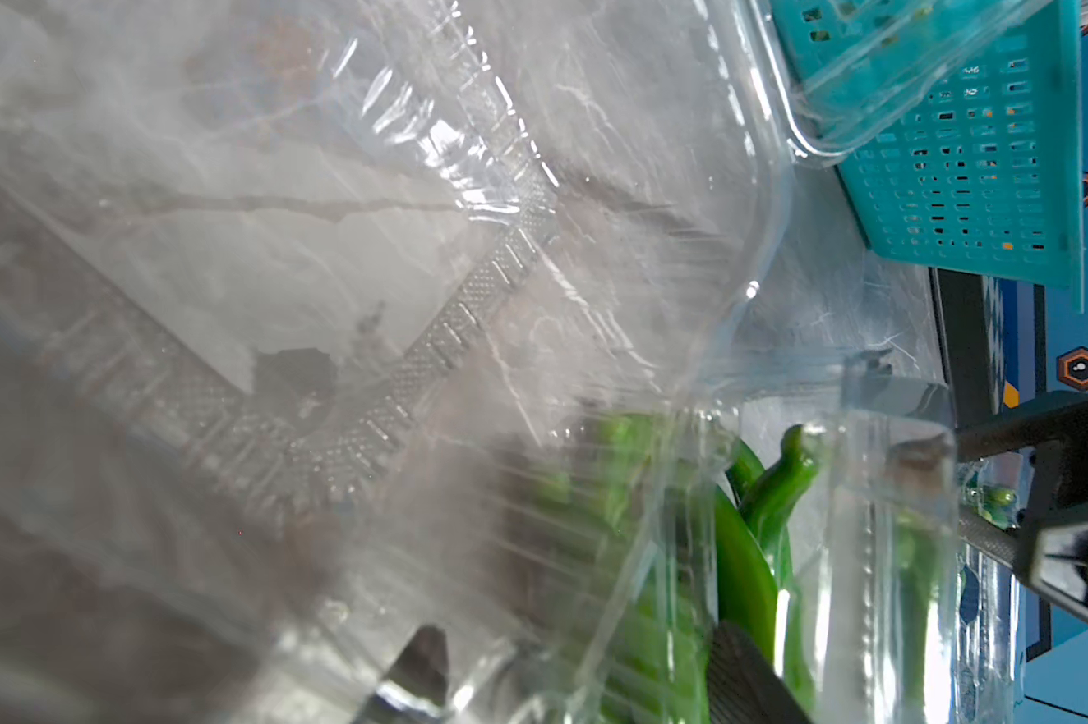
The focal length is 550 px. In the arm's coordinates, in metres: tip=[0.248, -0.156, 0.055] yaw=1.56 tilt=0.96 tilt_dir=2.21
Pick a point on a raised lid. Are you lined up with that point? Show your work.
Raised lid: pixel (324, 285)
Where the gripper would land if lowered vertically: (443, 591)
Offset right in the picture ~ -0.029 m
Offset up in the picture ~ 0.061 m
Picture right, in the arm's axes = (cos(yaw), sin(yaw)) = (cos(1.56), sin(1.56)) = (0.011, 1.000)
Picture up, in the arm's axes = (-sin(yaw), cos(yaw)) = (-1.000, 0.011)
Move = offset right * picture right + offset up * picture up = -0.029 * (0.011, 1.000) + 0.061 * (-1.000, 0.011) = (-0.061, -0.028) m
Goal = tip + move = (0.248, -0.156) + (-0.061, -0.028) = (0.187, -0.184) m
Distance to move = sqrt((-0.061)**2 + (-0.028)**2) = 0.067 m
Lined up (within 0.02 m)? 0.067 >= 0.02, so no
